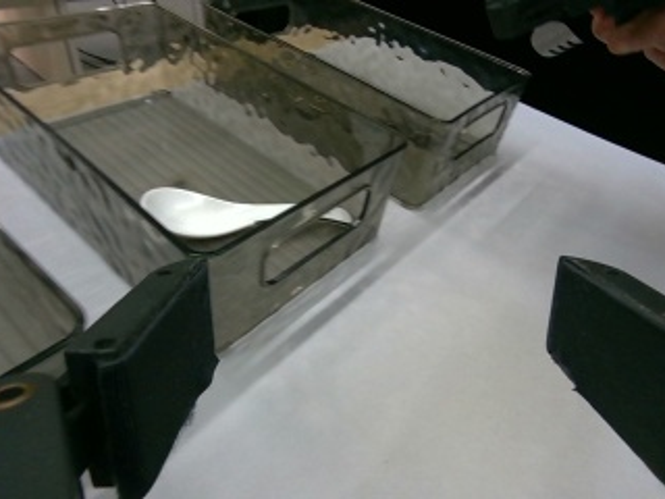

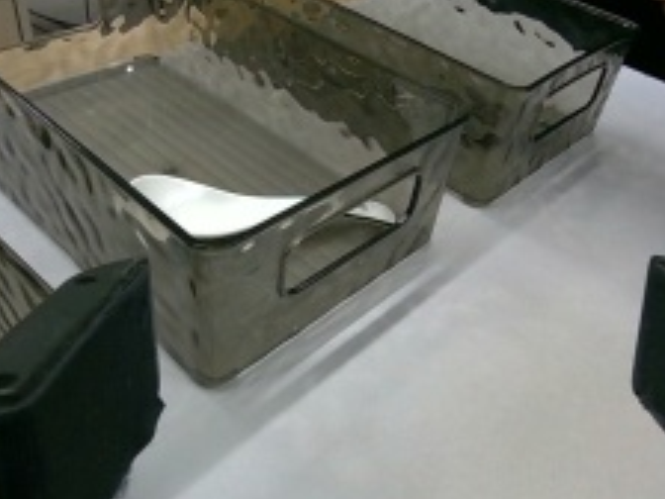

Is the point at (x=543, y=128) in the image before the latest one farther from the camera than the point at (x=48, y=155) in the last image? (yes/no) Yes
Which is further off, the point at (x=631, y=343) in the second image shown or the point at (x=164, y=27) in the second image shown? The point at (x=164, y=27) in the second image shown
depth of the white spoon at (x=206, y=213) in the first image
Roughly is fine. 11 inches
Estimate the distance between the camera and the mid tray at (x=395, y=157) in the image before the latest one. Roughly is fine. 10 inches
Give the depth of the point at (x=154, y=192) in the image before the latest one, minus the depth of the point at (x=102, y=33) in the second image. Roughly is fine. -6 inches
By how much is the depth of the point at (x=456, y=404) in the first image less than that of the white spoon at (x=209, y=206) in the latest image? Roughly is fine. 3 inches
